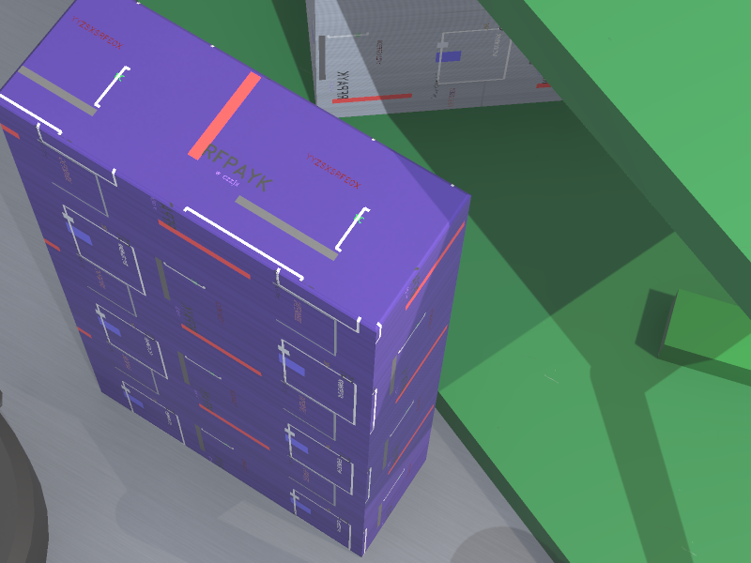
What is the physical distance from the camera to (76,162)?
1.197ft

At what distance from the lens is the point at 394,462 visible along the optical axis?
47.0 cm

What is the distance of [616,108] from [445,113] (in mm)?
257

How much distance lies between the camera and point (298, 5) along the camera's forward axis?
1.885ft

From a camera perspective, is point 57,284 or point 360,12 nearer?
point 360,12

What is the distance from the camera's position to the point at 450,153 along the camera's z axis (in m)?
0.554

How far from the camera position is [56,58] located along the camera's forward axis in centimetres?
36.6

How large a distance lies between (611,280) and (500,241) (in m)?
0.037

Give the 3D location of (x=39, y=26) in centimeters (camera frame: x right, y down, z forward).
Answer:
(-11.5, -8.7, 58.7)

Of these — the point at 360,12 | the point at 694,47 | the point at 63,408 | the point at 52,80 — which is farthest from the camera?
the point at 63,408

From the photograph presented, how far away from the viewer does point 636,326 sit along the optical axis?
53.2 cm

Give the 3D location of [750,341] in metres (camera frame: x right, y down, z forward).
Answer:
(0.113, 0.018, 0.518)

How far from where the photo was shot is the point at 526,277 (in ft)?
1.765

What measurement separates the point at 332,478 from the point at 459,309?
0.309 feet

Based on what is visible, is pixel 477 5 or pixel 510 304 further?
pixel 510 304

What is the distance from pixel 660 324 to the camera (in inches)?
20.98

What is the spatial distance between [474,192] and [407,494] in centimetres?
9.9

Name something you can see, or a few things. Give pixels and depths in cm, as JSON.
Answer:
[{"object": "box", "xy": [239, 260], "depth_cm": 35.6}]
